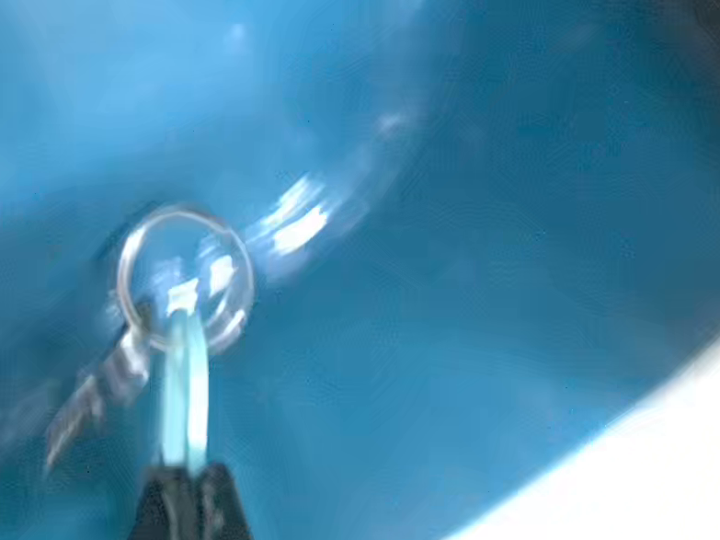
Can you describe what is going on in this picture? A blurry close-up shows a thin metal ring at the tip of a pale teal, two-pronged piece, in front of a glossy blue surface with a white area in one corner.
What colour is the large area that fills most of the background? Blue
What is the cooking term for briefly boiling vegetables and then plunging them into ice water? Blanching
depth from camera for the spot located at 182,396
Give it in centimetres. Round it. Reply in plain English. I'd say 10 cm.
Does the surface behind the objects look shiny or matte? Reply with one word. Shiny
